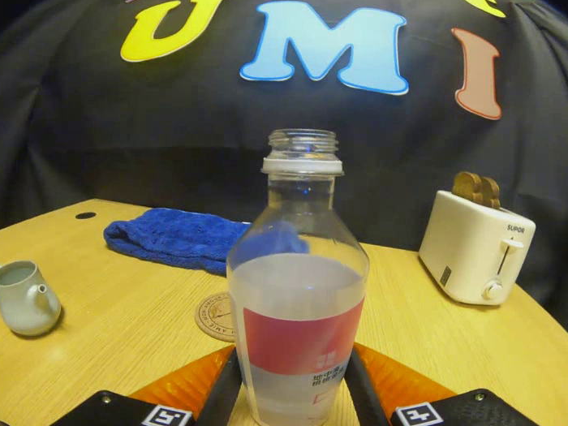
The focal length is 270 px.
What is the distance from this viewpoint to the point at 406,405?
0.063m

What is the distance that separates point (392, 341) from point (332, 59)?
0.595m

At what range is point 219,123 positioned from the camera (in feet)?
1.829

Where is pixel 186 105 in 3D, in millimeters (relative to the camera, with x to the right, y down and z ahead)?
(-236, -303, 560)

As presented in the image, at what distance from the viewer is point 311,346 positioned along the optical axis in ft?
0.274

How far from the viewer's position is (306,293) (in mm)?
81

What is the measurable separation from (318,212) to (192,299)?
0.832 ft

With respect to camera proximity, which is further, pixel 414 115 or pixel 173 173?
pixel 173 173

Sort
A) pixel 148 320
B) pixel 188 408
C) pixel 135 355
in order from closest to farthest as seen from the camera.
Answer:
pixel 188 408, pixel 135 355, pixel 148 320

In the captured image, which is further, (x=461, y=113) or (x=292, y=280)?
(x=461, y=113)

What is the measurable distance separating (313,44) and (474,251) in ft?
1.851

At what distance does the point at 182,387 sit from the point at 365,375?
8.1 cm

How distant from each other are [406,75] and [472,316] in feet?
1.767

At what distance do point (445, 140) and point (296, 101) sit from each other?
0.331 metres

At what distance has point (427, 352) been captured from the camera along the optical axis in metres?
0.206

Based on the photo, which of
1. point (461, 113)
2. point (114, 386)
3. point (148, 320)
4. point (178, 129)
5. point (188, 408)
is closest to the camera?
point (188, 408)

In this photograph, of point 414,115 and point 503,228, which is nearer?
point 503,228

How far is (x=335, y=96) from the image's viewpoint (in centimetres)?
50.0

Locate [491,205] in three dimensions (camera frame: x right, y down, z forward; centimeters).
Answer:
(31.8, -2.3, 31.2)

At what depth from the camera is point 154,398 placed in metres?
0.068

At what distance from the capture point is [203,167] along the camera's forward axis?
1.930ft

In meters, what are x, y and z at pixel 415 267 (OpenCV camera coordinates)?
(0.249, 0.111, 0.440)

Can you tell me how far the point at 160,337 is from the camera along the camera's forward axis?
210 millimetres
